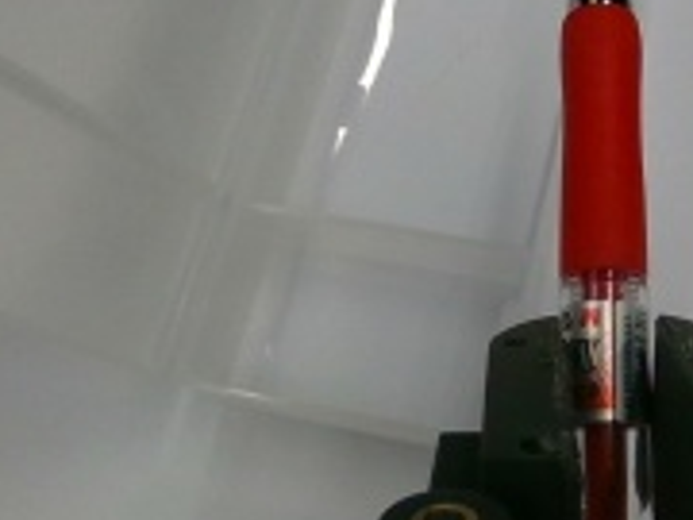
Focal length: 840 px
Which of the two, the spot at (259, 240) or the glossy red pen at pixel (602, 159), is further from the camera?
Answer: The spot at (259, 240)
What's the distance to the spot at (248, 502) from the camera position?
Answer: 19.3 centimeters
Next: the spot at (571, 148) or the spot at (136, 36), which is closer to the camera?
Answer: The spot at (571, 148)
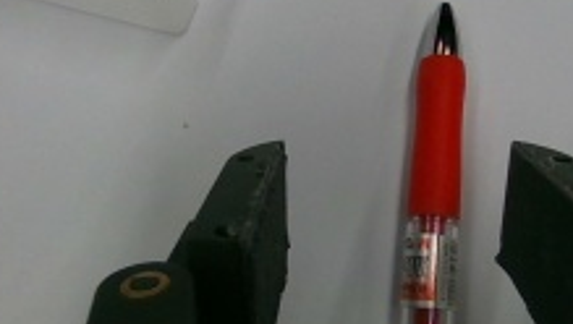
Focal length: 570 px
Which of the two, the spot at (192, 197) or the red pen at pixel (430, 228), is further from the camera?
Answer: The spot at (192, 197)
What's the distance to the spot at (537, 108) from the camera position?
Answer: 13.5 centimeters
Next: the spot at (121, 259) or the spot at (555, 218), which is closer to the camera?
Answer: The spot at (555, 218)
